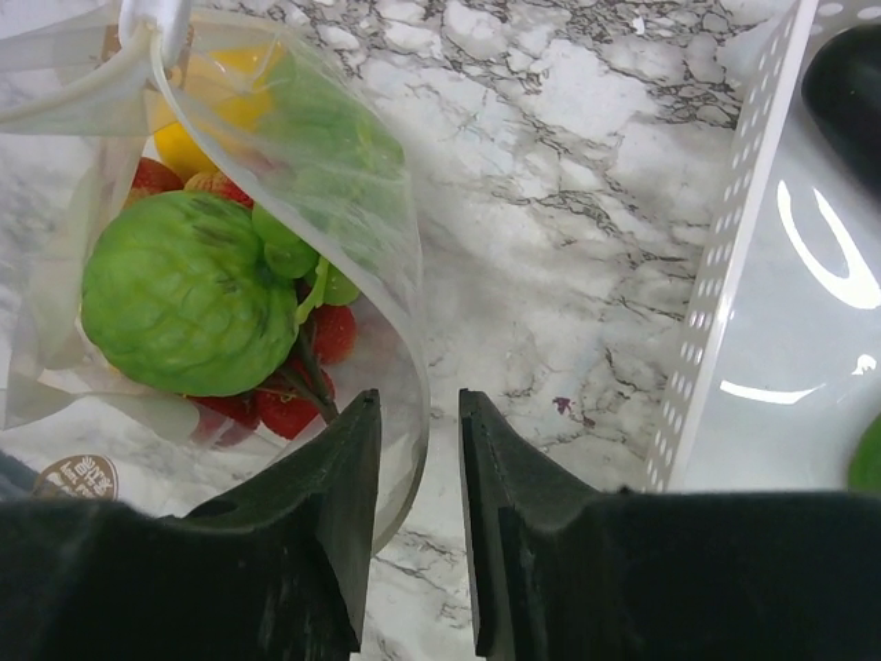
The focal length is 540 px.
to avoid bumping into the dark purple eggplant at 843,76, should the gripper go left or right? left
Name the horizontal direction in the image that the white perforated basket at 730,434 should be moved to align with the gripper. left
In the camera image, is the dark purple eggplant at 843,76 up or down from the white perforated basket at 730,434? up
